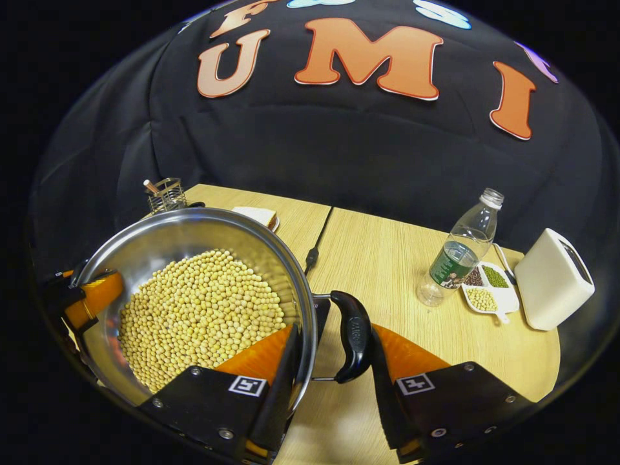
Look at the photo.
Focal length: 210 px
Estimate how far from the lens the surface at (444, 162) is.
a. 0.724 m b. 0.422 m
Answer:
b
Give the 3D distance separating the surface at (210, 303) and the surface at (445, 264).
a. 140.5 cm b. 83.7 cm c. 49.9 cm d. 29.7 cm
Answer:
d
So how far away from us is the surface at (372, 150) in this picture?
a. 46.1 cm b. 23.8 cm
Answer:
a
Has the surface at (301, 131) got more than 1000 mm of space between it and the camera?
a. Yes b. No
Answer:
b
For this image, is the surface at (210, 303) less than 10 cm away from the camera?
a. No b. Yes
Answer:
a
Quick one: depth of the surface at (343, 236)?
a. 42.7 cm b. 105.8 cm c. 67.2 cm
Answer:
a
